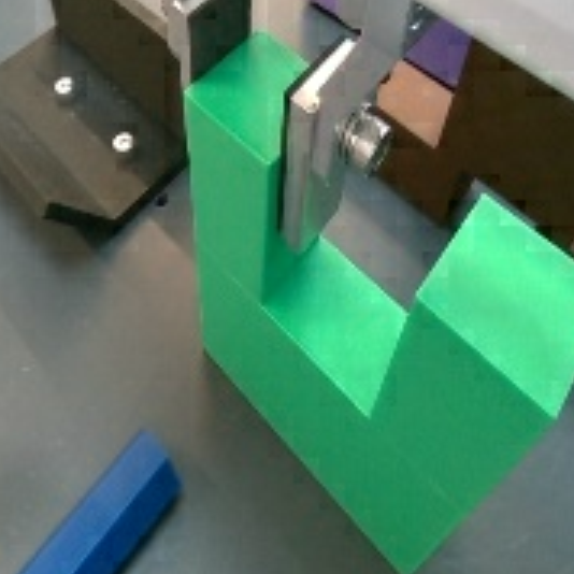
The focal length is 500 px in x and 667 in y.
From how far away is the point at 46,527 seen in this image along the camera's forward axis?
0.173 meters

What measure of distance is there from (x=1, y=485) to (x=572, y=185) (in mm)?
227

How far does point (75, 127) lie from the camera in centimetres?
25.3

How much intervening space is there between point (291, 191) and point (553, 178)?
118 millimetres

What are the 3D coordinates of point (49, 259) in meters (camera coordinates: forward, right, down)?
(0.223, -0.110, -0.010)

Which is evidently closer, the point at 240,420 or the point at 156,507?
the point at 156,507

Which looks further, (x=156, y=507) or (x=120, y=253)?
(x=120, y=253)

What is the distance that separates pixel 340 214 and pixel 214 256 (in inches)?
3.74

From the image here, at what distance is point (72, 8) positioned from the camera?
26.5cm

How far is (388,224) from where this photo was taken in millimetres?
247

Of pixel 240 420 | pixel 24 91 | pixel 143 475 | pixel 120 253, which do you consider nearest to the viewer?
pixel 143 475

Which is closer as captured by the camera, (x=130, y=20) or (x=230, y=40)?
(x=230, y=40)

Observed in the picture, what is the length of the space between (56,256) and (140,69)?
82 millimetres

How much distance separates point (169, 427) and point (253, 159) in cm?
10.0

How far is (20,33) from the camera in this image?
0.969 ft

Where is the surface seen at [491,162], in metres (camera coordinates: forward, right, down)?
(0.213, 0.082, -0.038)

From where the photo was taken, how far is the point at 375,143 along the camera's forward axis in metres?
0.117

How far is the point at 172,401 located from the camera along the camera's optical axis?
0.198m

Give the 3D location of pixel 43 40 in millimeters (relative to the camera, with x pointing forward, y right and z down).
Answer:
(282, -144, -110)

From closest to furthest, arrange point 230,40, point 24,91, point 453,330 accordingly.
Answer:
point 453,330
point 230,40
point 24,91

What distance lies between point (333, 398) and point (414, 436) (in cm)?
2.9

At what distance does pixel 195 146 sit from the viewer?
5.65 inches

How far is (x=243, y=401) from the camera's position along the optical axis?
20.1 centimetres
